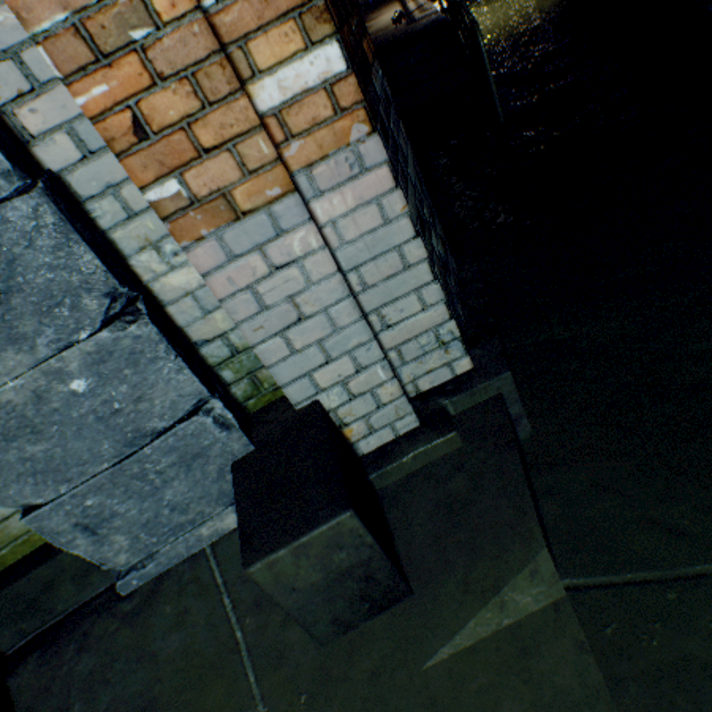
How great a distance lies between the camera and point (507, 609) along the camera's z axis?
5.05 ft

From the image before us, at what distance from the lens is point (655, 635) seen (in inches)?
60.9

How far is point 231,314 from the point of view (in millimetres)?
1522

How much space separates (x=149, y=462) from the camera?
1611 mm

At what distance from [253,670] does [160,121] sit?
5.34 ft

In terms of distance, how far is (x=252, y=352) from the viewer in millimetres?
1739

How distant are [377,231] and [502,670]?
133 cm

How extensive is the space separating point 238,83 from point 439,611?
5.20 ft

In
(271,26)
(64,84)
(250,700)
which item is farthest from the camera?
(250,700)

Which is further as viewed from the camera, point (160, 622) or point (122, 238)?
point (160, 622)

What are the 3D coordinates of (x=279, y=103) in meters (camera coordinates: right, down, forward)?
(-0.22, -0.72, 1.38)

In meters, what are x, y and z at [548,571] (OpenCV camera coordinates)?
(0.57, 0.63, 1.55)

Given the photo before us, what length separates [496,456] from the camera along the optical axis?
1803mm

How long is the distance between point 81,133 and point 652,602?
212 cm

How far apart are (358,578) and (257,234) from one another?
103 cm

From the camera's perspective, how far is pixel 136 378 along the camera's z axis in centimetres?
146

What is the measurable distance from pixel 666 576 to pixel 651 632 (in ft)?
0.62

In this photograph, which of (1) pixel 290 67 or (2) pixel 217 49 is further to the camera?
(1) pixel 290 67

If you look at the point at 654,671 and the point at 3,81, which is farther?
the point at 654,671

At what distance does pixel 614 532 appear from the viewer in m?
1.80

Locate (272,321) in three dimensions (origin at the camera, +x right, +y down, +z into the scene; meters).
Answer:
(-0.26, -0.11, 1.57)

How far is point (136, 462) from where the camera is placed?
1596 mm

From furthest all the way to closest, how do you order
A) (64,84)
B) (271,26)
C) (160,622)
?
(160,622), (271,26), (64,84)
